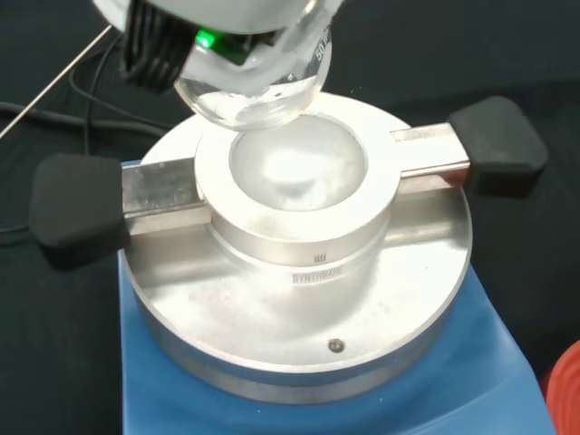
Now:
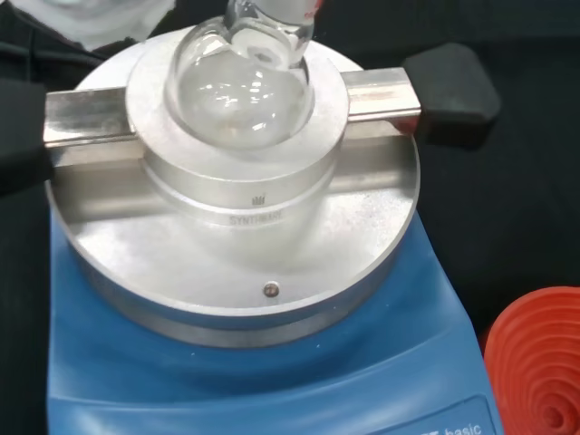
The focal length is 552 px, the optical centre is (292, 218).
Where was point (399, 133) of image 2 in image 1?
[449, 186]
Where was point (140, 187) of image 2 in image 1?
[206, 249]
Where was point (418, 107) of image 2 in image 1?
[466, 160]
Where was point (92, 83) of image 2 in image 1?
[159, 154]
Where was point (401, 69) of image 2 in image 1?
[448, 124]
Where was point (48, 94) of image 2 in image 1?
[123, 168]
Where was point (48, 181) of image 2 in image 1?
[122, 249]
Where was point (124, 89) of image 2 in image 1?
[193, 160]
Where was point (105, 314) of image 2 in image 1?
[175, 373]
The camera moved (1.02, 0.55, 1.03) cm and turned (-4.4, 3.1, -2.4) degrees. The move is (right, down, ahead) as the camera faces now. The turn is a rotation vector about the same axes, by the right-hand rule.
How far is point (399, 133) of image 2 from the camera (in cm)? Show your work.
Same point in image 1: (449, 186)
Lens distortion: small
With the camera's turn undone = (449, 186) rotated by (4.4, -3.1, 2.4) degrees = (420, 150)
Disparity in x = 420 − 399 = 21 px
Pixels from centre = 420 − 292 = 128 px
Depth = (focal length × move right − pixels from centre × move ahead) ÷ disparity = (552 × 1.02 − 128 × 1.03) ÷ 21 = (563.04 − 131.84) ÷ 21 = 431.2 ÷ 21 = 20.5 cm
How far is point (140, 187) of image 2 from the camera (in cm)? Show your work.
Same point in image 1: (206, 249)
Lens distortion: small
With the camera's turn undone = (206, 249) rotated by (4.4, -3.1, 2.4) degrees = (175, 202)
Disparity in x = 175 − 140 = 35 px
Pixels from centre = 175 − 292 = -117 px
Depth = (focal length × move right − pixels from centre × move ahead) ÷ disparity = (552 × 1.02 − (-117) × 1.03) ÷ 35 = (563.04 − (-120.51)) ÷ 35 = 683.55 ÷ 35 = 19.5 cm
